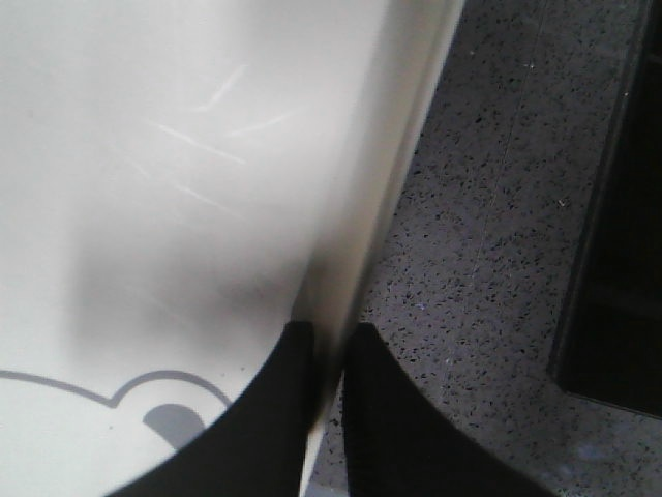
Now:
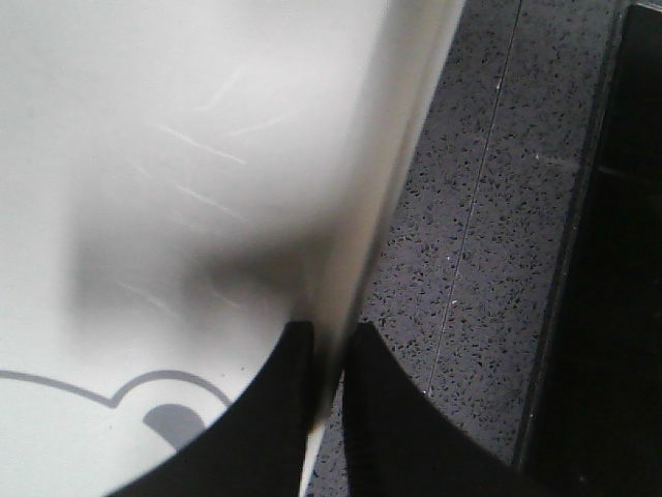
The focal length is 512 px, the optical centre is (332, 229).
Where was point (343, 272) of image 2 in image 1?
moved
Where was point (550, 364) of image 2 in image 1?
[644, 51]
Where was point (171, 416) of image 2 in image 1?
moved
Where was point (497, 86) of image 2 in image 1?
out of view
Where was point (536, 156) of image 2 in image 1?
out of view
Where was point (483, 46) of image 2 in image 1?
out of view
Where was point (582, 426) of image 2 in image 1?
out of view
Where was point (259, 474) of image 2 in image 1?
on the gripper
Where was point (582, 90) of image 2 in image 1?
out of view
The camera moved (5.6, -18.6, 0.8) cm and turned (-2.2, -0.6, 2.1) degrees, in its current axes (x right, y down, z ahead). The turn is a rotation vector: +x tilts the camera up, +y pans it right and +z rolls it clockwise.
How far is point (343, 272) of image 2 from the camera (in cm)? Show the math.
Same point in image 1: it moved, so can't triangulate
Depth by eye ≈ 14.3 cm
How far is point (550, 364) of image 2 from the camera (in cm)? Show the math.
Same point in image 1: (644, 51)
Lens distortion: small
With the camera's turn undone = (644, 51) rotated by (2.2, 0.6, -2.1) degrees = (649, 16)
Parallax in y = 16 − 364 = -348 px
Pixels from centre = 16 − 229 = -213 px
Depth = (focal length × move down − pixels from centre × move ahead) / parallax = (512 × (-18.6) − (-213) × 0.8) / (-348) = (-9523.2 − (-170.4)) / (-348) = -9352.8 / (-348) = 26.9 cm
